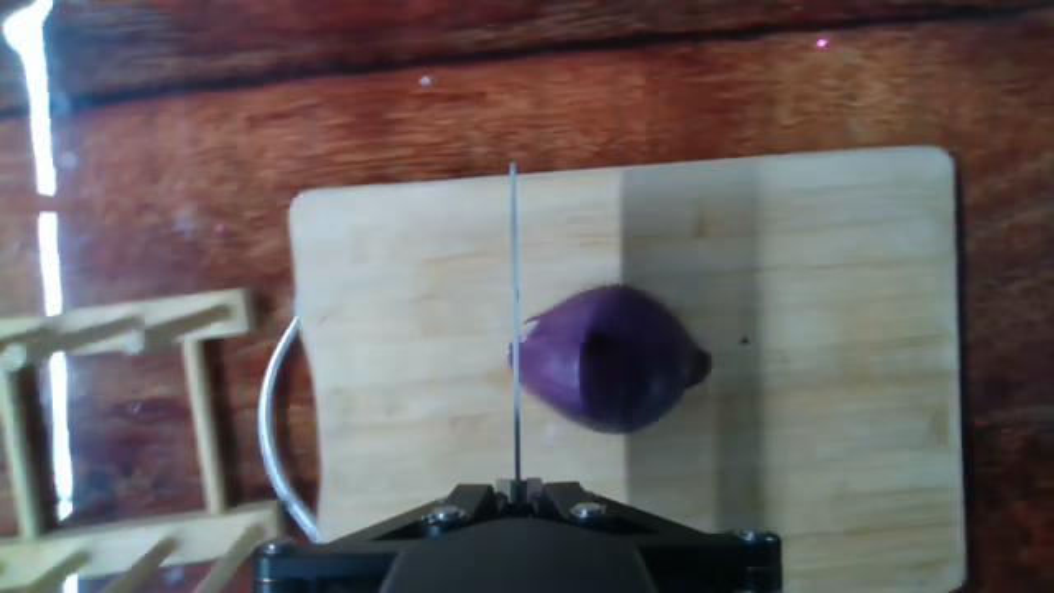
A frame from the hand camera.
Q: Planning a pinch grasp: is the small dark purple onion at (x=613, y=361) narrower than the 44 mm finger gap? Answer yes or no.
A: no
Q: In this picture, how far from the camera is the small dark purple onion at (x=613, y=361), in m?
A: approximately 0.347 m
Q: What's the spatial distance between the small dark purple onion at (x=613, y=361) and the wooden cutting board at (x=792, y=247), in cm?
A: approximately 11.3 cm
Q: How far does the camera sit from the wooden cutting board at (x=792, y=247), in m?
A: approximately 0.378 m
